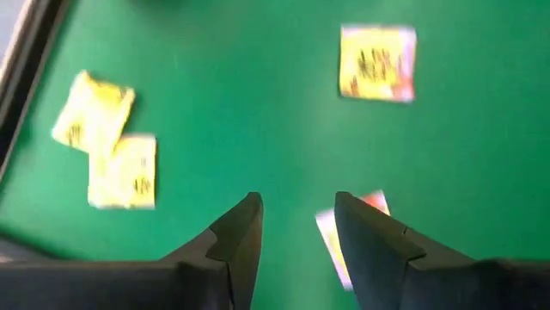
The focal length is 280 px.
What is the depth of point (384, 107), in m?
0.312
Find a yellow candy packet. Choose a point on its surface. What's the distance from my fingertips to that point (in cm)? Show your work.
Where the fingertips would meet: at (302, 206), depth ≈ 11.0 cm
Yellow candy packet: at (92, 117), depth ≈ 31.9 cm
Ahead = object depth - fingertip depth = 31.9 - 11.0 = 20.9 cm
Right of the fingertips ≈ -22.3 cm
Down from the fingertips ≈ -6.5 cm
Distance = √(ahead² + right² + down²) = √(20.9² + (-22.3)² + (-6.5)²) = 31.2 cm
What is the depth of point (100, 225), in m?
0.331
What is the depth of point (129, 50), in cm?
32.7
